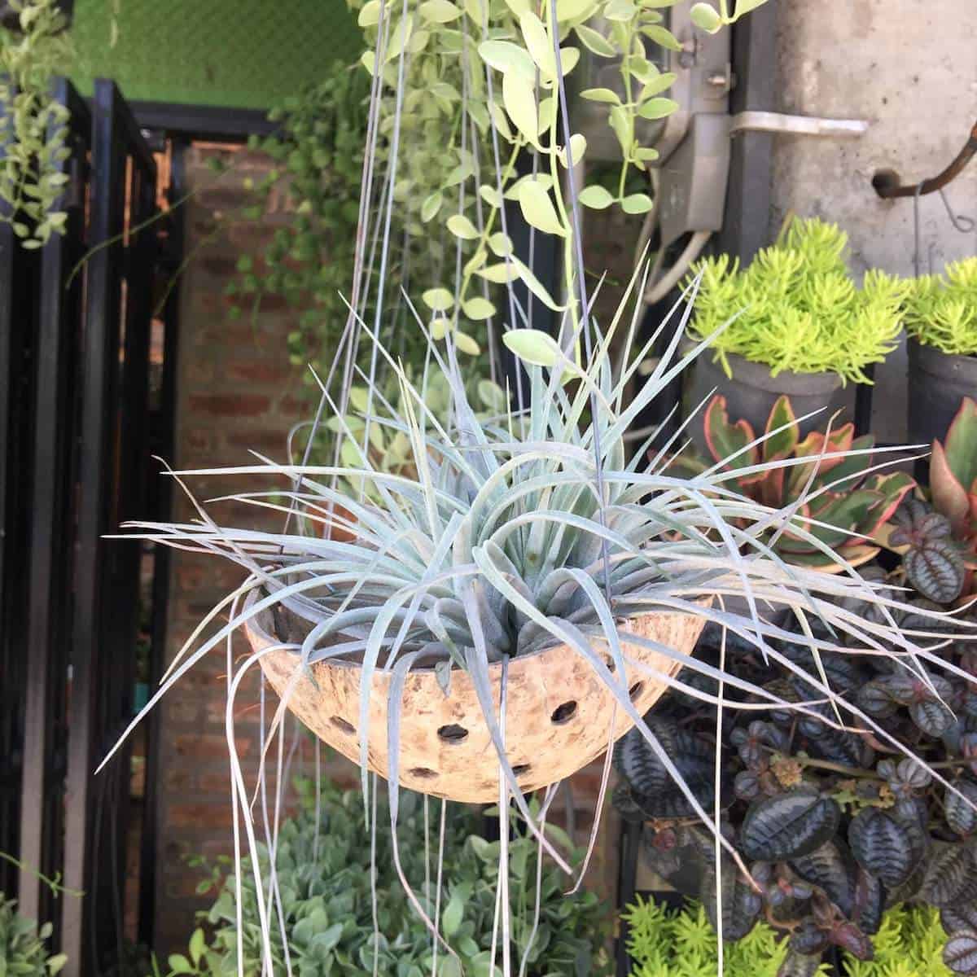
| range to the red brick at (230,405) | 2.3 metres |
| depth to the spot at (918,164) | 1.3 metres |
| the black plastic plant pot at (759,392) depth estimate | 1.1 metres |
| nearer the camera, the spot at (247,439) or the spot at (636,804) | the spot at (636,804) |
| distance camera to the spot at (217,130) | 2.2 metres |
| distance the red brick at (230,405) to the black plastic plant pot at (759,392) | 1.4 metres |
